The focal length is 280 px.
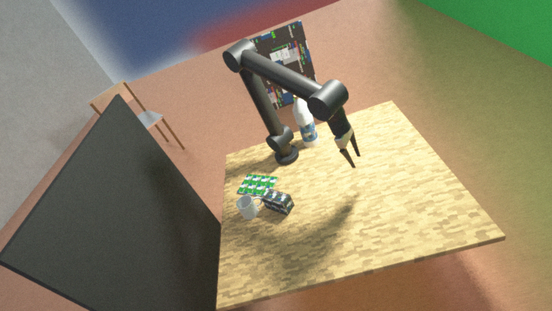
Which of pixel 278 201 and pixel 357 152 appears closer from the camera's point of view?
pixel 357 152

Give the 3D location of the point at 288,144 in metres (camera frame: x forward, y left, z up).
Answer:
(1.475, -0.062, 0.056)

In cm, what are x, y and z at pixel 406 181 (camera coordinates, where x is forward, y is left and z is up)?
(119.6, -55.2, -10.8)

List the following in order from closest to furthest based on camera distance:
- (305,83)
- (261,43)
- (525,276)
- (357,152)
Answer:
(305,83) < (357,152) < (525,276) < (261,43)

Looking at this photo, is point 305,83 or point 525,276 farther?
point 525,276

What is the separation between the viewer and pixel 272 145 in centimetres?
146.3

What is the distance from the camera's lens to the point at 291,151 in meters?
1.509

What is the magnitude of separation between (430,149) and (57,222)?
1.471m

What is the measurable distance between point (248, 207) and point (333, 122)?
1.808 ft

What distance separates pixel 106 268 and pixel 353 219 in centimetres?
96.1

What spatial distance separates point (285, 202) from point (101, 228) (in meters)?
0.729

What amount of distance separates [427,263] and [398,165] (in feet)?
2.088

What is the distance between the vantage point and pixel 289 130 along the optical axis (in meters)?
1.448

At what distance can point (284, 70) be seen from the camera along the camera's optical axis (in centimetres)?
105.9

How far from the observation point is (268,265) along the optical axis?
44.11 inches

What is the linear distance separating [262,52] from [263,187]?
5.743 feet

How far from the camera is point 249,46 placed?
1185mm

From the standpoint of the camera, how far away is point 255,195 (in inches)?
56.02

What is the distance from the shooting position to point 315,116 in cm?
100.6

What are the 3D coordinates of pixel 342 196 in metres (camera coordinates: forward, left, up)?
(1.246, -0.293, -0.180)

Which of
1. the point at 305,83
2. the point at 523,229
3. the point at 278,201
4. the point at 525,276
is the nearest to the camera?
the point at 305,83

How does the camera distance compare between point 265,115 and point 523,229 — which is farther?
point 523,229

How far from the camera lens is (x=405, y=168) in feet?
4.092
